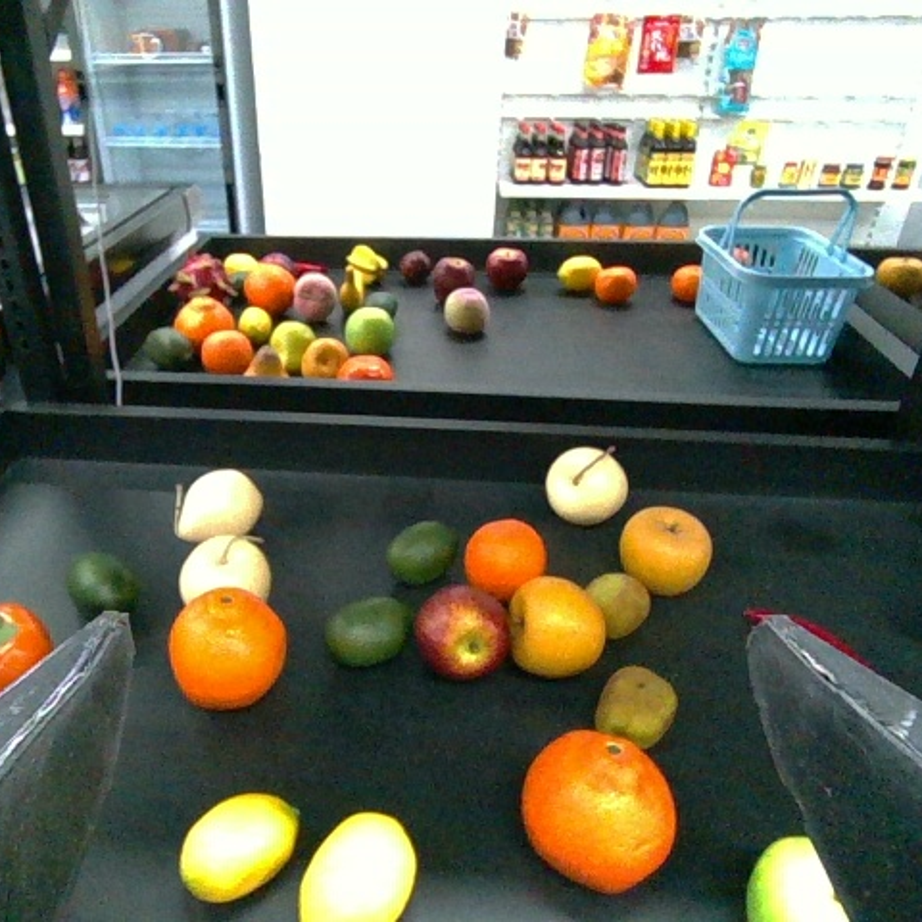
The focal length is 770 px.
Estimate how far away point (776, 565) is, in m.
0.800
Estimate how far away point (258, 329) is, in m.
1.327
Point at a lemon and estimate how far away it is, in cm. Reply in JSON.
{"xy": [242, 840], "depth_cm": 50.4}
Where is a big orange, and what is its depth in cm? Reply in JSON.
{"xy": [596, 796], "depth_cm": 48.7}
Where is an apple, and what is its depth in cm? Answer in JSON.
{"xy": [460, 619], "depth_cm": 65.0}
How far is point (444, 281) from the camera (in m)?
1.510
